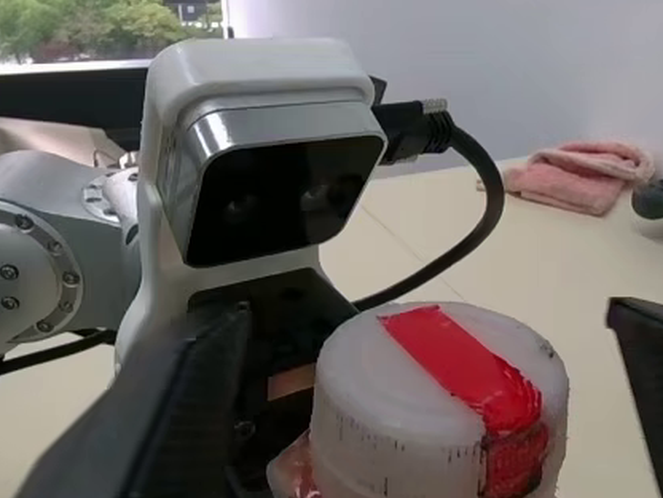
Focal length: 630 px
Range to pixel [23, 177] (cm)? 23.4
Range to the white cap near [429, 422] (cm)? 8.1
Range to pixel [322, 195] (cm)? 14.5
